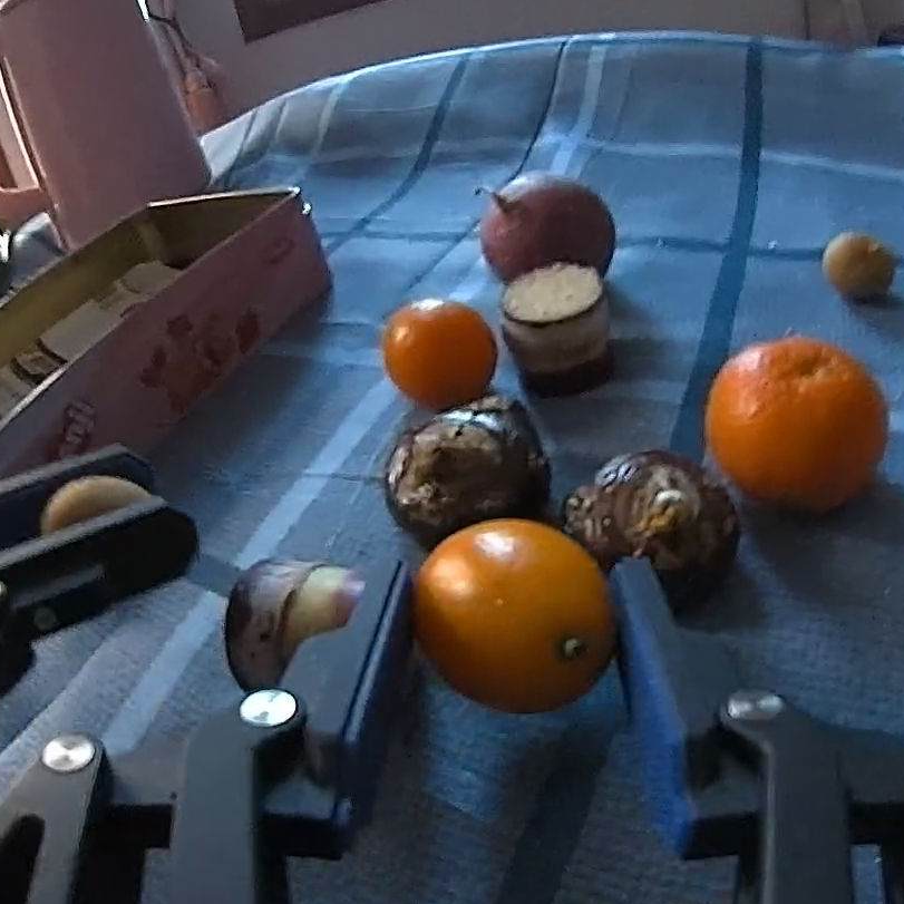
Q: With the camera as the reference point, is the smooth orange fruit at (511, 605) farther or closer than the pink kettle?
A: closer
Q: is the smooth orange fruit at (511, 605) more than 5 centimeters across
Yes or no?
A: no
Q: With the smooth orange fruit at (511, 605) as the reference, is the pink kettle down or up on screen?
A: up
